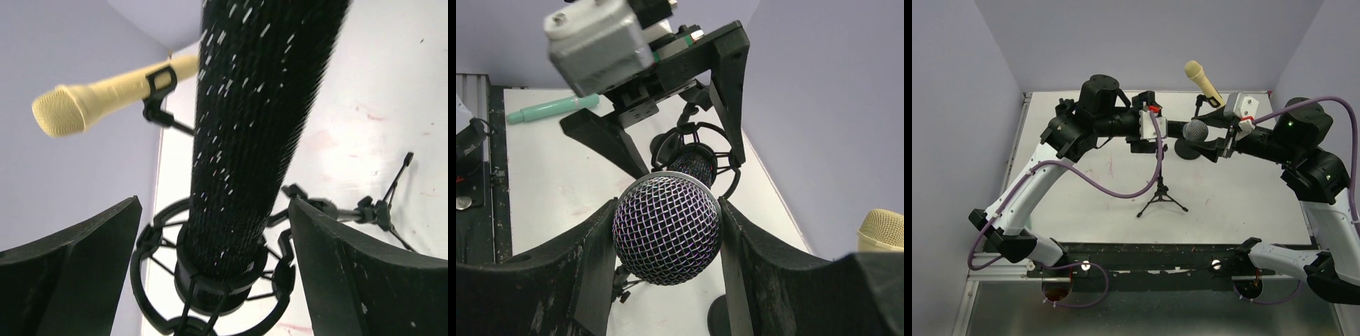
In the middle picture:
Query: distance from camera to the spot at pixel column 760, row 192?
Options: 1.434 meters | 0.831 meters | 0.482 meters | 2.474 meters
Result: 0.831 meters
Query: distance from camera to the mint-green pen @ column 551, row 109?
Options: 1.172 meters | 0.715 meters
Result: 0.715 meters
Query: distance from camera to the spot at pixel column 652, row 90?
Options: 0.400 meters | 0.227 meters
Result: 0.227 meters
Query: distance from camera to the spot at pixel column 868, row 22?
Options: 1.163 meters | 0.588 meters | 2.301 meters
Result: 0.588 meters
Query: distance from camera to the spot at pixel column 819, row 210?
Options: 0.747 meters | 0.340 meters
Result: 0.747 meters
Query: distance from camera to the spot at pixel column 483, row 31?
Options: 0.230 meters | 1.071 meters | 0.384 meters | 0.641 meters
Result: 0.641 meters
